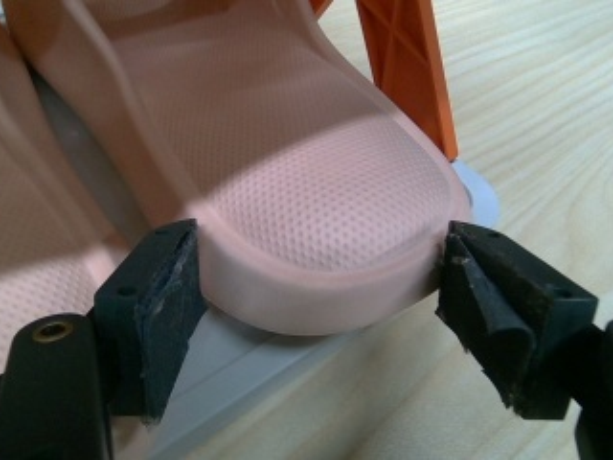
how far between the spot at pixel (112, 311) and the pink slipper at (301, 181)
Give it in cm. approx. 5.0cm
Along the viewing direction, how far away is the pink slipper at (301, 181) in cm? approx. 9.6cm
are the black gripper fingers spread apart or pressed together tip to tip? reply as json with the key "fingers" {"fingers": "spread apart"}
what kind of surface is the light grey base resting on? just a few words a pale wood-grain surface
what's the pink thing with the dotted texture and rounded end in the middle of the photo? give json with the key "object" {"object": "slipper"}
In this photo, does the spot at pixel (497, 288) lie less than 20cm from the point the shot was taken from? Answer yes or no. yes
